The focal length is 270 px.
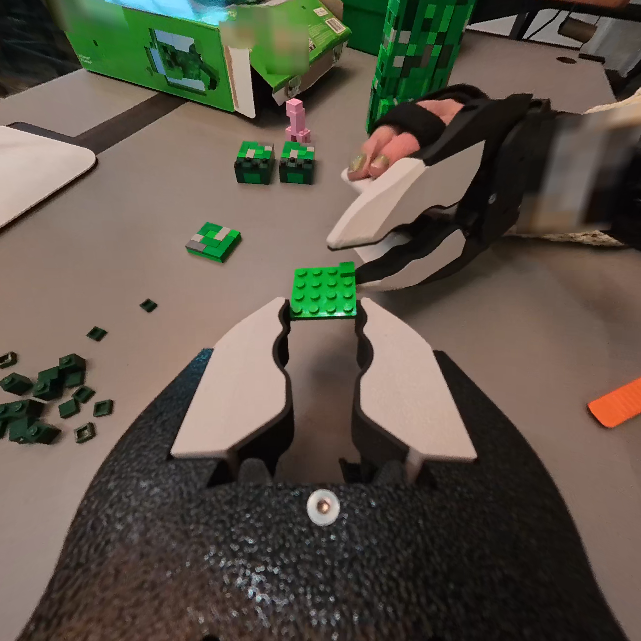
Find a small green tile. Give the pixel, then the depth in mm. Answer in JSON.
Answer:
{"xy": [347, 268], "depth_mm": 139}

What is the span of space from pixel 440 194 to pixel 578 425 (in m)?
0.160

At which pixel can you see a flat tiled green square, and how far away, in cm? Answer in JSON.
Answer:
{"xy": [213, 241], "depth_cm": 22.0}

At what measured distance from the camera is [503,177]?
0.153 meters

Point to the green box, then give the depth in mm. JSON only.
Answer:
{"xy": [166, 59], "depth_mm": 325}

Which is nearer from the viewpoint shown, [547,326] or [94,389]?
[94,389]

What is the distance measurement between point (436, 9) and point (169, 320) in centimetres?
33.4

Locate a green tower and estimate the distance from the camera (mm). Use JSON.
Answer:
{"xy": [416, 52], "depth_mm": 249}

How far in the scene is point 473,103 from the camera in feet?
0.426

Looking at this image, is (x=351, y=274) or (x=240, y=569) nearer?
(x=240, y=569)

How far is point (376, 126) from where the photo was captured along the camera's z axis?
0.155m

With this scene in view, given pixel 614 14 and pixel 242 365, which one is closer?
pixel 242 365

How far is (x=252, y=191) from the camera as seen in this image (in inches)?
10.47

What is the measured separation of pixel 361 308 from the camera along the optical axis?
11.9 cm

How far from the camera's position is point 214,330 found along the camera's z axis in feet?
0.605

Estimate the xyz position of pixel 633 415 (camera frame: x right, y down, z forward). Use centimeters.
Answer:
(18.6, 5.6, 16.0)

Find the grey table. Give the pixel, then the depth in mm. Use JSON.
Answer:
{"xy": [173, 208], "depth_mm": 248}

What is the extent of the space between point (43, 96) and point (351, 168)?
1.536 feet

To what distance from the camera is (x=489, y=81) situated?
0.445 metres

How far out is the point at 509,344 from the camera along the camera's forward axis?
18.9 centimetres

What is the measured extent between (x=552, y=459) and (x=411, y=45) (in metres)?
0.345

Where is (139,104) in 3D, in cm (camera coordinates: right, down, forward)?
(-23.4, -28.0, 34.8)
